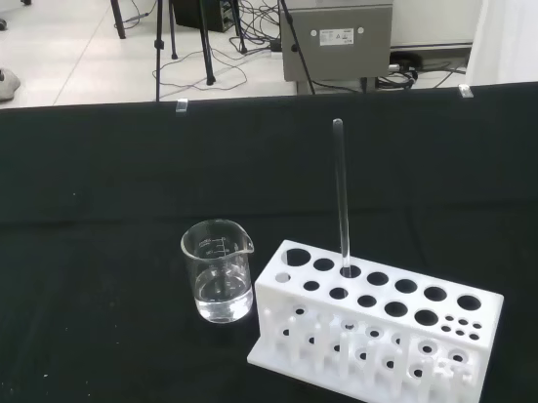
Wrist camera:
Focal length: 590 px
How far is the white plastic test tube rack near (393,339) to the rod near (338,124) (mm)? Estimated: 203 mm.
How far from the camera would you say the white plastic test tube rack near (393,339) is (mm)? 552 mm or so.
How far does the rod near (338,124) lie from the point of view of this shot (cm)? Depth: 50.3 cm.
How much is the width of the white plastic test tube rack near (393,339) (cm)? Close to 13.3 cm.
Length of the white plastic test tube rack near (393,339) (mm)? It measures roughly 227 mm.
